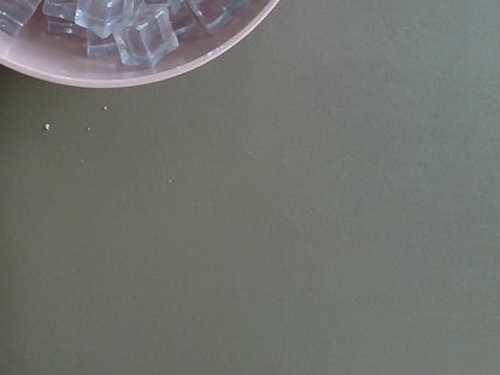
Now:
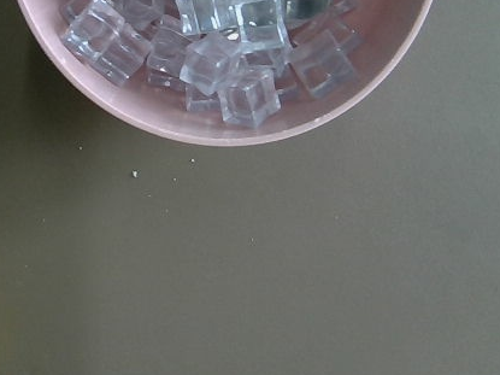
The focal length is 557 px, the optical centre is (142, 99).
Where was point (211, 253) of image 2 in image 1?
[131, 199]
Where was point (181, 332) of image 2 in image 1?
[107, 278]
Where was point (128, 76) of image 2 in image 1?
[22, 24]
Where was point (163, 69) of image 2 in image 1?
[62, 15]
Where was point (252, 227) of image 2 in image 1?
[170, 169]
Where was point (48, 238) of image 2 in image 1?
out of view
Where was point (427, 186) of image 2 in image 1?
[335, 115]
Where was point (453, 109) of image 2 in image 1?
[357, 38]
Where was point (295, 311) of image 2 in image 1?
[217, 247]
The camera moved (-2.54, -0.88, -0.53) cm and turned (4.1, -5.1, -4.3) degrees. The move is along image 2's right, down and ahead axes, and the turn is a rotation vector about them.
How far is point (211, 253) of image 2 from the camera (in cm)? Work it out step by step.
In image 1: (131, 199)
Lens distortion: small
With the camera's turn undone = (131, 199) rotated by (-4.1, 5.1, 4.3) degrees = (172, 242)
Disparity in x = 172 − 211 = -39 px
Pixels from centre = 172 − 142 = 30 px
Depth = (focal length × move right − pixels from centre × move ahead) ÷ disparity = (557 × (-2.54) − 30 × (-0.53)) ÷ (-39) = (-1414.78 − (-15.9)) ÷ (-39) = -1398.88 ÷ (-39) = 35.9 cm
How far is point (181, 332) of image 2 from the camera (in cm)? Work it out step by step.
In image 1: (107, 278)
Lens distortion: small
With the camera's turn undone = (107, 278) rotated by (-4.1, 5.1, 4.3) degrees = (141, 321)
Disparity in x = 141 − 181 = -40 px
Pixels from centre = 141 − 142 = -1 px
Depth = (focal length × move right − pixels from centre × move ahead) ÷ disparity = (557 × (-2.54) − (-1) × (-0.53)) ÷ (-40) = (-1414.78 − 0.53) ÷ (-40) = -1415.31 ÷ (-40) = 35.4 cm
